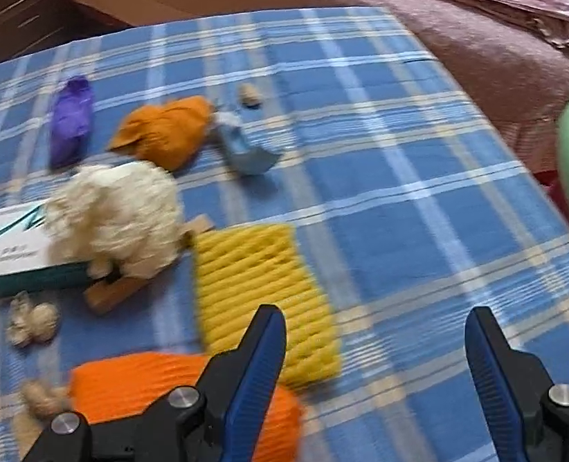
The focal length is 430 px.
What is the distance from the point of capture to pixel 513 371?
78 mm

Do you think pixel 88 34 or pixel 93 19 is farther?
pixel 88 34

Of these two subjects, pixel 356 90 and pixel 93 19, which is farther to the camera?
pixel 93 19

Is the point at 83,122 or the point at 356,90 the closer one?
the point at 83,122

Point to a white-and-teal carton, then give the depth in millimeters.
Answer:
[16, 261], 194 millimeters

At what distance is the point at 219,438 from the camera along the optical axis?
2.94 inches

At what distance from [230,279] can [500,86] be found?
2.028 ft

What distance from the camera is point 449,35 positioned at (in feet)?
2.050

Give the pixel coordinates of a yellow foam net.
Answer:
[265, 295]

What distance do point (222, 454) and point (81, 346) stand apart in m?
0.147

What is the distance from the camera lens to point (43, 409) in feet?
0.520

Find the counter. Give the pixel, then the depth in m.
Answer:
(421,176), 0.252 m

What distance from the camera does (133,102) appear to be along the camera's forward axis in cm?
30.3

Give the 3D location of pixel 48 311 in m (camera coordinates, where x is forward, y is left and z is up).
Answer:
(0.189, 0.122, -0.041)

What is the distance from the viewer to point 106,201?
0.572 feet

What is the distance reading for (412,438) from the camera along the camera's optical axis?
159mm

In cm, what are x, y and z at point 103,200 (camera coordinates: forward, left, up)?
(17.4, 8.0, 1.2)

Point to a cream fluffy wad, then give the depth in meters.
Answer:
[116, 211], 0.177 meters

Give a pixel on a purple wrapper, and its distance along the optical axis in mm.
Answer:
(71, 117), 262 mm

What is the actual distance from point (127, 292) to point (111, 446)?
137 mm

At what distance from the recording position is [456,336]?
0.186m

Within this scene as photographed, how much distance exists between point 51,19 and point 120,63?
1.452 meters
